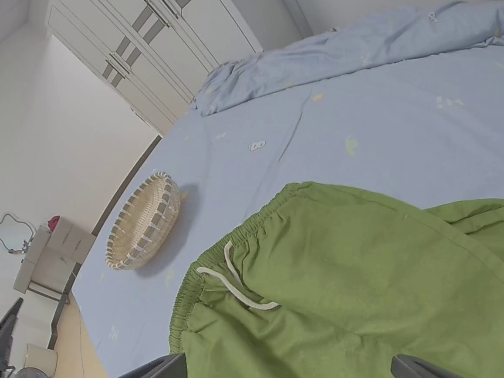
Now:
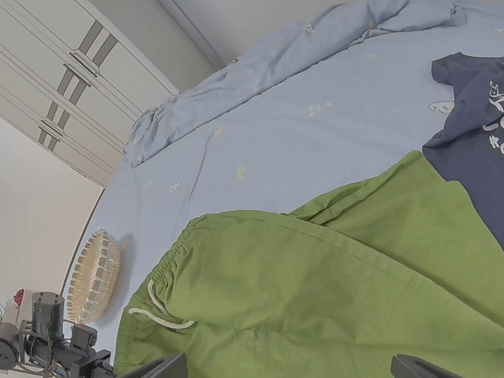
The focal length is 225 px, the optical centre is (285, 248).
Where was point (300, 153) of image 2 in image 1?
[430, 145]
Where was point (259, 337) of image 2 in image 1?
[365, 345]
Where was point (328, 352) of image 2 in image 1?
out of view
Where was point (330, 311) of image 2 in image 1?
[467, 337]
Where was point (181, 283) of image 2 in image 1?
[278, 255]
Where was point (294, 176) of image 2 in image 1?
[423, 169]
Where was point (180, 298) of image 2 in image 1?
[275, 273]
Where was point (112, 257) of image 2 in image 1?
[173, 205]
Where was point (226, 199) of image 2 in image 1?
[331, 172]
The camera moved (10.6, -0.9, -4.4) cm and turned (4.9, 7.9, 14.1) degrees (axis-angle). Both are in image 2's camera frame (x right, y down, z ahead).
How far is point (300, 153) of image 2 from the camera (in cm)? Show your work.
In image 1: (430, 145)
Lens distortion: too large to triangulate
Depth ≈ 36.0 cm
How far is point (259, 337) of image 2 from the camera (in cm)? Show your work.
In image 1: (365, 345)
Lens distortion: too large to triangulate
Depth ≈ 25.2 cm
